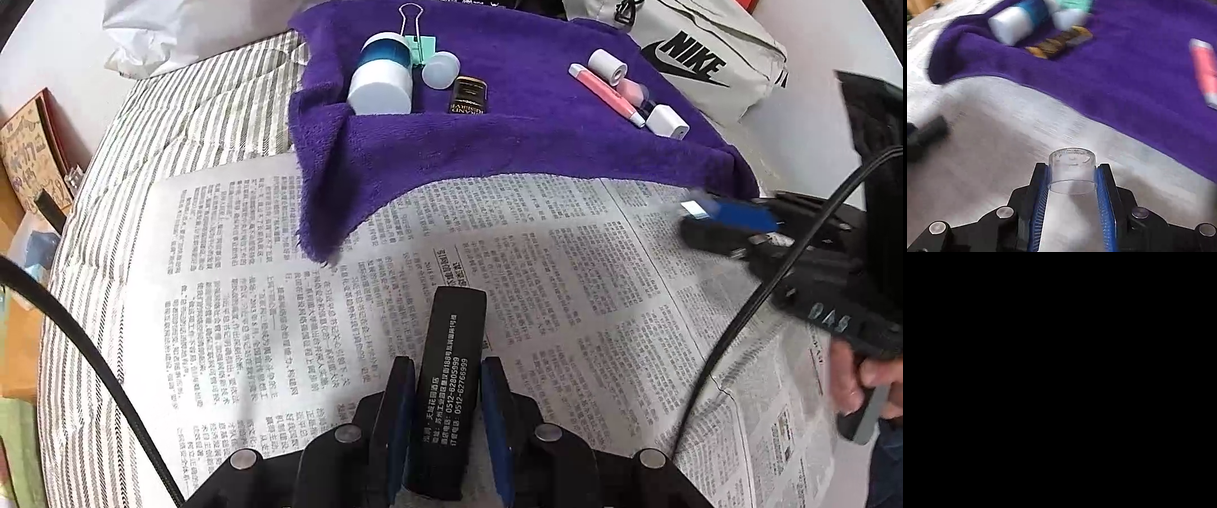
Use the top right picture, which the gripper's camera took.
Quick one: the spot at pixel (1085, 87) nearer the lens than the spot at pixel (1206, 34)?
Yes.

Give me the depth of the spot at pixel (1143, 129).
Looks like 143 mm.

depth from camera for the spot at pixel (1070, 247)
Roughly 125 mm from the viewpoint.

